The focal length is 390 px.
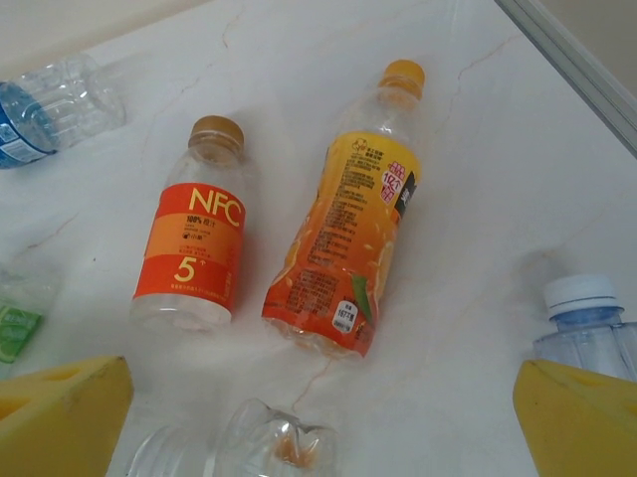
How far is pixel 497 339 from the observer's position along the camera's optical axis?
23.2 cm

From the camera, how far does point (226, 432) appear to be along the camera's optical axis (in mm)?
201

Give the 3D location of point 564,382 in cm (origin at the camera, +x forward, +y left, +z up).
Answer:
(7.8, -5.0, -2.9)

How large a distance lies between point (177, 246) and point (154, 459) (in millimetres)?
108

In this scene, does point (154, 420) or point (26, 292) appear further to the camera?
point (26, 292)

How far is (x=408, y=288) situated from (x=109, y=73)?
368 millimetres

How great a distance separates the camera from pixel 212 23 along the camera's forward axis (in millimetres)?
403

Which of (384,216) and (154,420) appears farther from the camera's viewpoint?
(154,420)

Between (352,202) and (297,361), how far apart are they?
0.350ft

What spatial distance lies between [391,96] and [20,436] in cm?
25.3

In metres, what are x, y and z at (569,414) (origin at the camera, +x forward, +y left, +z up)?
(0.075, -0.049, -0.034)

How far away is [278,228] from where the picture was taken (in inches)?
11.38

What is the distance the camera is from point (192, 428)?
24.0 centimetres

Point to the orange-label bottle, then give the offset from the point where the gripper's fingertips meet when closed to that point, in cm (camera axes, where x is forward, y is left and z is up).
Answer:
(194,243), offset (13.4, 7.2, 3.0)

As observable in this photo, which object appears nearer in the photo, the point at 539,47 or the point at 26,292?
the point at 26,292

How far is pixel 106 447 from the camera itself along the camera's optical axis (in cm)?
8.6

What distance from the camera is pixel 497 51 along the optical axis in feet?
1.06

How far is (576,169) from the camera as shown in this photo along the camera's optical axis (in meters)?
0.27
